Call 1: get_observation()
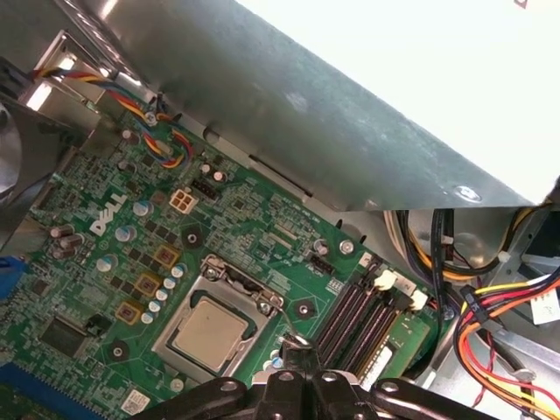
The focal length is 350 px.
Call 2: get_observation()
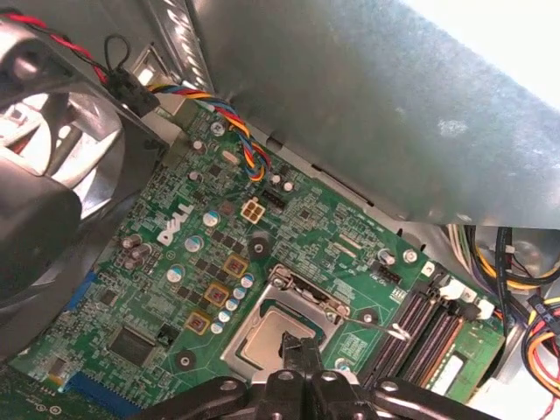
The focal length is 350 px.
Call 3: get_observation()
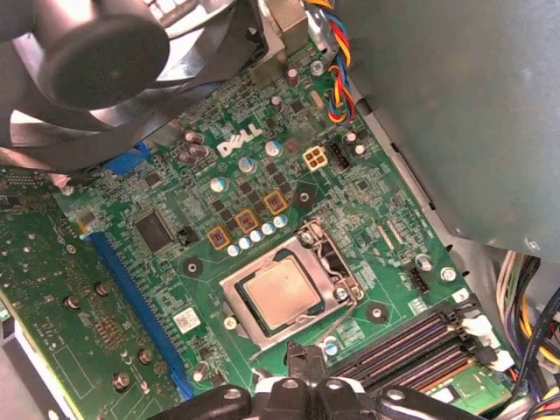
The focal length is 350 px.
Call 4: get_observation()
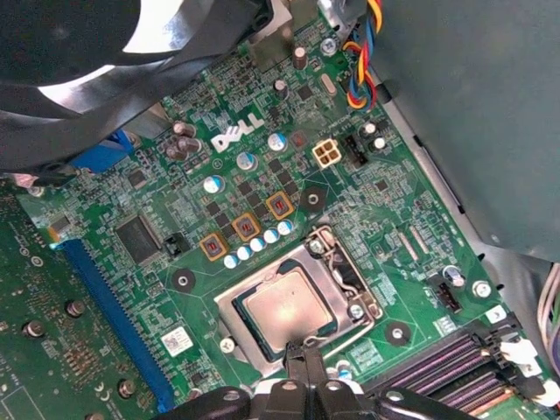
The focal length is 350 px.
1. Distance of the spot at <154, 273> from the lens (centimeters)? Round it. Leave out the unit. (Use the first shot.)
19
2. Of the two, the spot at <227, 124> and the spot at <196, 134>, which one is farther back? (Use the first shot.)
spot at <196, 134>
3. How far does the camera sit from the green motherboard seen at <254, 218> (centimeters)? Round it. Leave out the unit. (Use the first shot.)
20
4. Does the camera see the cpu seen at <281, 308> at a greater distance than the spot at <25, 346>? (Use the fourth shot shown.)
yes
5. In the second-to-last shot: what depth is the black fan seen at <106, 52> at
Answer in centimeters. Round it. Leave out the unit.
9
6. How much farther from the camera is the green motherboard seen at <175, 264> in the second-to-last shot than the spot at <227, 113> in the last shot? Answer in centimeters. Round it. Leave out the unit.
3
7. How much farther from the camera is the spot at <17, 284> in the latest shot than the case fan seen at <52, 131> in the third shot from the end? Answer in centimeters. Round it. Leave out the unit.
4
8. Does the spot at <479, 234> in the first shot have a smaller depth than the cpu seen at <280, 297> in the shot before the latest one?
no
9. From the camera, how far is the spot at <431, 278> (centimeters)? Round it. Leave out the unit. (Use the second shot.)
20
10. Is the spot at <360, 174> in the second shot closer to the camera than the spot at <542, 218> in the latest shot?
no
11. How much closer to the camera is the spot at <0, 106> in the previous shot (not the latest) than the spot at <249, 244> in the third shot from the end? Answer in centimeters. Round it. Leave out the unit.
10
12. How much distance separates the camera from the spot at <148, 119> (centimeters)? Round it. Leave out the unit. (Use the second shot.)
16
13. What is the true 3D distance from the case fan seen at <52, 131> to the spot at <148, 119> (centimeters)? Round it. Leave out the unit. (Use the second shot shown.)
8
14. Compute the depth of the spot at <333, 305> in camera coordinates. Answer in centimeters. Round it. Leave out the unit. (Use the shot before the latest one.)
19
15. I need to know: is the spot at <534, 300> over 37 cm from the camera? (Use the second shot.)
no
